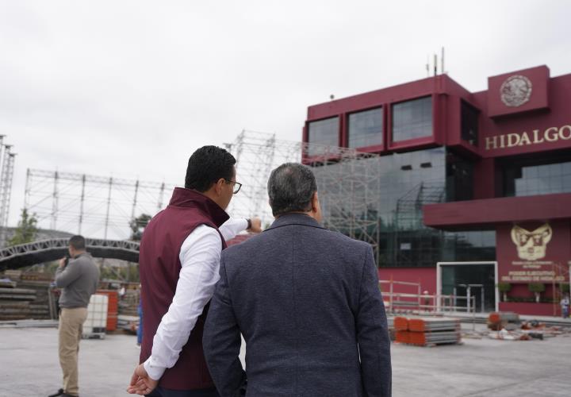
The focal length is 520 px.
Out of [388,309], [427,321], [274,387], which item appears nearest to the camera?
[274,387]

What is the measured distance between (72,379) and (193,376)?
3789 mm

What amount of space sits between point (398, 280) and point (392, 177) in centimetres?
701

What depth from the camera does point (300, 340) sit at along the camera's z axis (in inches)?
77.7

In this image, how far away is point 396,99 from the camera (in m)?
35.4

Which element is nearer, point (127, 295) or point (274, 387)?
point (274, 387)

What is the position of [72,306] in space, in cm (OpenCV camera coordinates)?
(-227, 114, 556)

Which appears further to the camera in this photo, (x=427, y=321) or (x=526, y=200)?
(x=526, y=200)

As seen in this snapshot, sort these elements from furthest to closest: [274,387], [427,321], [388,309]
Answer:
[388,309] → [427,321] → [274,387]

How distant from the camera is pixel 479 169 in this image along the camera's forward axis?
113 feet

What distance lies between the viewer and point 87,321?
38.4 ft

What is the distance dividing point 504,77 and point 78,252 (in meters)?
31.5

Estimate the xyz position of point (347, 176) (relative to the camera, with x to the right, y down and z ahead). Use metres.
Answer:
(4.18, -1.46, 35.06)

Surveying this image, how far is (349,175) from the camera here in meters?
34.2

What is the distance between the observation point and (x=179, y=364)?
7.31 feet

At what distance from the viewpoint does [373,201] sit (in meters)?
34.3

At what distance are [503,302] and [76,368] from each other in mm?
28477

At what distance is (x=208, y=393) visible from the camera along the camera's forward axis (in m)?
2.25

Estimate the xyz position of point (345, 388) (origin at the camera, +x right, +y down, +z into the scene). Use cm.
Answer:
(22, 71, 195)

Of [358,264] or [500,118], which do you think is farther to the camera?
[500,118]

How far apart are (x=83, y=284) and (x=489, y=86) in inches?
1251

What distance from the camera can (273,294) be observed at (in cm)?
203

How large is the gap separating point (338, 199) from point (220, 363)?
33.3 meters
